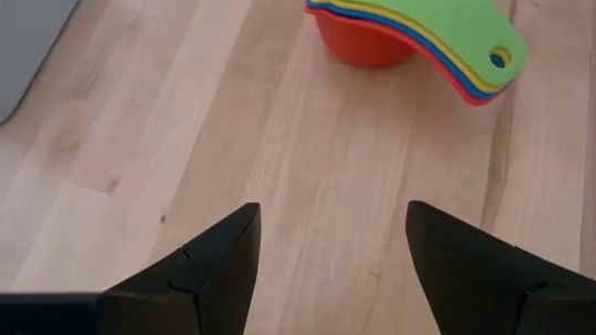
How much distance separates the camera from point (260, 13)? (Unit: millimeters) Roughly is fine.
280
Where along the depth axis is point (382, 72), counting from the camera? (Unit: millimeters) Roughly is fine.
239
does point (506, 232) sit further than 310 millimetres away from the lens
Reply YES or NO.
NO
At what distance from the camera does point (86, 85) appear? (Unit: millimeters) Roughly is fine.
296
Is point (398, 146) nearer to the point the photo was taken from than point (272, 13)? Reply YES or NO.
YES
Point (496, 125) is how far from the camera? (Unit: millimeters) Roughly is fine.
210
